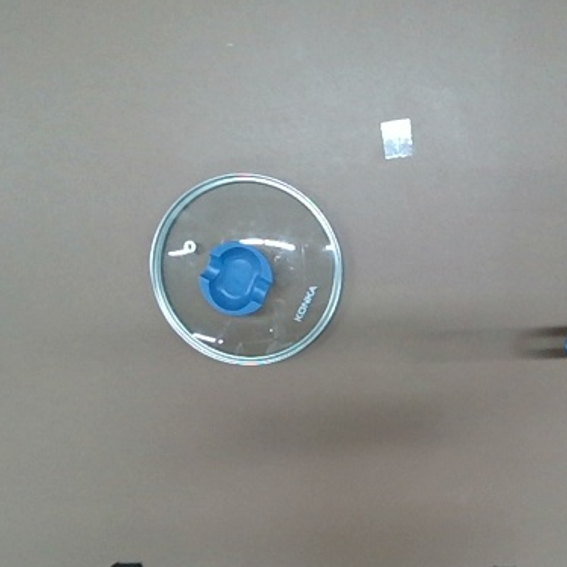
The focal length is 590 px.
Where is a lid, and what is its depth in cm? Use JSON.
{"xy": [247, 264], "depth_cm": 48.8}
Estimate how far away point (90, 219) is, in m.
0.523
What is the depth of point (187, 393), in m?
0.562
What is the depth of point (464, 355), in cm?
55.4
